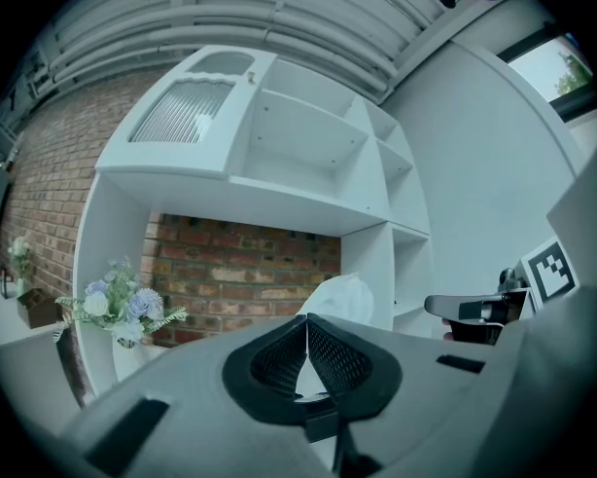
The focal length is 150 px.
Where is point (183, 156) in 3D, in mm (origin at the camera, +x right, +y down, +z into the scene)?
(-189, -137, 188)

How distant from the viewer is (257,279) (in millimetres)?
500

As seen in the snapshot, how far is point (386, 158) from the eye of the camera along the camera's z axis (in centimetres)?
50.8

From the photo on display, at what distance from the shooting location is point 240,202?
303 millimetres

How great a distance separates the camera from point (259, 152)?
51.7 cm

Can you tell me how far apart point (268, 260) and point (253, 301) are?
0.514 feet

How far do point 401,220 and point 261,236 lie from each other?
0.470m

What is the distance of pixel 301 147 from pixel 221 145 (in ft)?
1.235

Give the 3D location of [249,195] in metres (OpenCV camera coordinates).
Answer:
(-0.096, -0.086, 0.274)

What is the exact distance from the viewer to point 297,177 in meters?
0.555

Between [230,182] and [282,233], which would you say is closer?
[230,182]

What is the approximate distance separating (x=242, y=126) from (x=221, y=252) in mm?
389

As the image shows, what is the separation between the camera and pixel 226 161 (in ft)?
0.696

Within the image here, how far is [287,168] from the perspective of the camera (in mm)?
547

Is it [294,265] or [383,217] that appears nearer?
[383,217]

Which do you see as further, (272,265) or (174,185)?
(272,265)

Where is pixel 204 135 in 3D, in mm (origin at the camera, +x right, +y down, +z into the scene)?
(-167, -185, 206)

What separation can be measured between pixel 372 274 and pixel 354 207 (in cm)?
20.9

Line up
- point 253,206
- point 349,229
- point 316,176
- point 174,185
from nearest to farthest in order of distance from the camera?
point 174,185
point 253,206
point 349,229
point 316,176

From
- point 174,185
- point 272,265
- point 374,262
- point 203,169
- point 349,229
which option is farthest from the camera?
point 272,265

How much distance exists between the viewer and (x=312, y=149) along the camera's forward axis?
513 mm

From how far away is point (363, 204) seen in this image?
44.8cm

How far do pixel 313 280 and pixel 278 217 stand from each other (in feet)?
1.016
